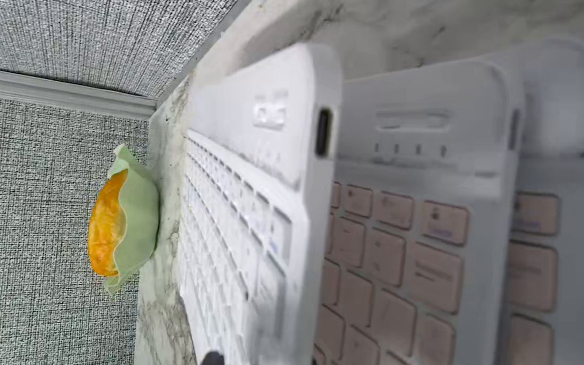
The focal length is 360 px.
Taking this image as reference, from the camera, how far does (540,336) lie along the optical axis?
92 millimetres

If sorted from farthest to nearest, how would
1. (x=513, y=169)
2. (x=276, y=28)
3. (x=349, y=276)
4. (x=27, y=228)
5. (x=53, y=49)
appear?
(x=27, y=228) > (x=53, y=49) > (x=276, y=28) > (x=349, y=276) > (x=513, y=169)

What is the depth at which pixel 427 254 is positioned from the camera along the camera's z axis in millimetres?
110

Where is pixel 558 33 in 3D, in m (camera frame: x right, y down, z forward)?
(0.081, -0.043, 0.116)

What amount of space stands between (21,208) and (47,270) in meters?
0.12

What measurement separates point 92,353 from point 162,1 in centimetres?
64.3

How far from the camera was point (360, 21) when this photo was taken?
19.2 centimetres

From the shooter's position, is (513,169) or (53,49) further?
(53,49)

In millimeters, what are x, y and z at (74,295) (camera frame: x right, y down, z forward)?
(-438, 210, 676)

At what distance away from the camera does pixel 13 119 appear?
63.3cm

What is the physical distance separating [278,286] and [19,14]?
56.4 cm

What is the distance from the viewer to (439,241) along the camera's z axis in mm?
108

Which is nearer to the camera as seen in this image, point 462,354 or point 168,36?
point 462,354

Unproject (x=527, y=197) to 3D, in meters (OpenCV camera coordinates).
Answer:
(0.059, 0.003, 0.095)

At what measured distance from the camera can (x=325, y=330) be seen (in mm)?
143

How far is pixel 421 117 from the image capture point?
113 millimetres

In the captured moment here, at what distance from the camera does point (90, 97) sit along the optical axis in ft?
2.25

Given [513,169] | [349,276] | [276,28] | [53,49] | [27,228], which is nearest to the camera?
[513,169]

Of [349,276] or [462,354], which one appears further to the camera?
[349,276]

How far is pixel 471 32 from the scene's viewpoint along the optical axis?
14.0 centimetres

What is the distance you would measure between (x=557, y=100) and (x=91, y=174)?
78.3 centimetres

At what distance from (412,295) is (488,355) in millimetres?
23
